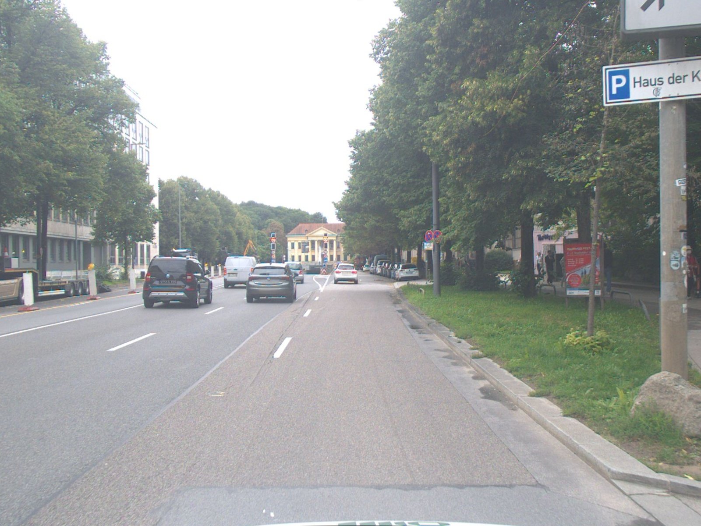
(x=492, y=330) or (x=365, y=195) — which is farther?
(x=365, y=195)

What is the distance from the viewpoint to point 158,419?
6.94 metres

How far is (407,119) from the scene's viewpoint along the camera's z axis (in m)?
22.9

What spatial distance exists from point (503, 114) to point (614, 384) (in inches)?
299

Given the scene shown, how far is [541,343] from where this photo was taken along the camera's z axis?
10766 mm

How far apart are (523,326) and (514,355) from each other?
370 cm

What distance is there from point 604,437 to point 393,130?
757 inches

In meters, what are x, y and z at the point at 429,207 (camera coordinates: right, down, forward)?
(3.18, -2.14, 28.36)

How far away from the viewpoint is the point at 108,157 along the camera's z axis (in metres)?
46.1

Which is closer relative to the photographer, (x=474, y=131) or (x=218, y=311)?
(x=474, y=131)

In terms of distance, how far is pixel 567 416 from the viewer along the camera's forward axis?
6.68 m

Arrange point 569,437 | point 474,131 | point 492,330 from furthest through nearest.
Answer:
point 474,131 → point 492,330 → point 569,437

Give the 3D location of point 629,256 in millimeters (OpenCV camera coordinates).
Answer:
(13607, -309, 34336)

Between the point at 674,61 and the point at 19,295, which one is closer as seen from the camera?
the point at 674,61

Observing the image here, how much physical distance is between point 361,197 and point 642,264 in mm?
14317

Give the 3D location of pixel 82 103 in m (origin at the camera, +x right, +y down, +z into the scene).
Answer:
(-17.55, -9.98, 46.49)

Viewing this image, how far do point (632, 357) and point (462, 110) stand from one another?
889cm

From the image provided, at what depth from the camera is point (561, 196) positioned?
14.3 metres

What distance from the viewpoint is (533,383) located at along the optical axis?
8.44 meters

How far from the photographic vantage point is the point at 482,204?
1784 cm

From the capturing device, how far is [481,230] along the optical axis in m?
19.9

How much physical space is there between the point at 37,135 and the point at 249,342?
29.7 metres

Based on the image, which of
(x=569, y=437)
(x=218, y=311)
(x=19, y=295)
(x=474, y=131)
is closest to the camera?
(x=569, y=437)
